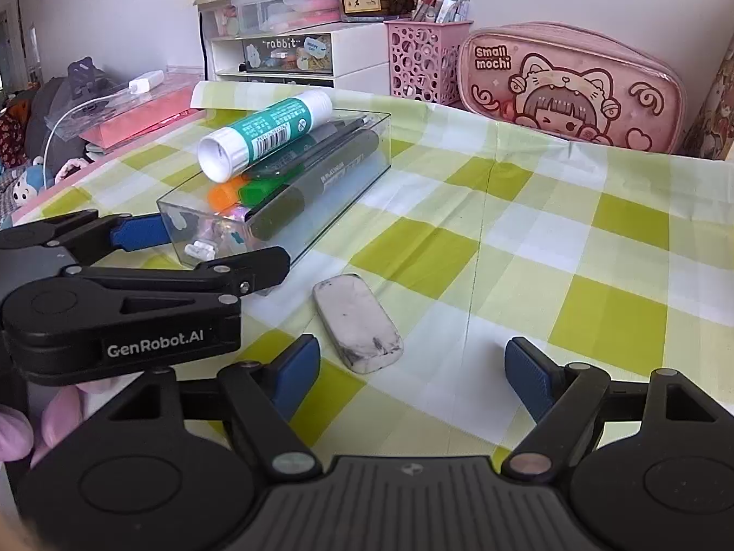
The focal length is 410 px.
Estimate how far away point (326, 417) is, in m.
0.143
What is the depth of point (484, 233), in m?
0.239
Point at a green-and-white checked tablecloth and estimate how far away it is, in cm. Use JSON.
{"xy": [597, 264], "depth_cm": 21.5}
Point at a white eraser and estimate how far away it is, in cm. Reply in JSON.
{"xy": [358, 330], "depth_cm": 17.0}
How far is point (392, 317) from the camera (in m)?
0.185
